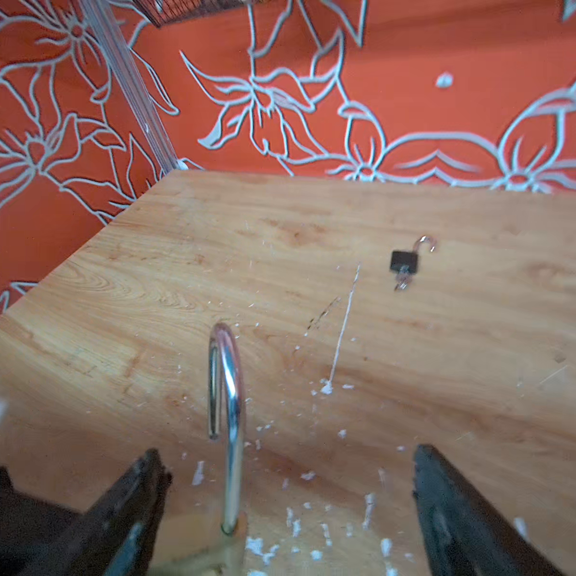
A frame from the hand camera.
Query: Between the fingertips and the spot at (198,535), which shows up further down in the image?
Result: the spot at (198,535)
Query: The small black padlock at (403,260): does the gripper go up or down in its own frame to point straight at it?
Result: down
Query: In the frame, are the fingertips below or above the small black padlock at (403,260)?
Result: below
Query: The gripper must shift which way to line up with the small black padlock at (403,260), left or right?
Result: right
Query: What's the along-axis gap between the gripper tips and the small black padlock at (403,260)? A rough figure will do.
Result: 0.31 meters
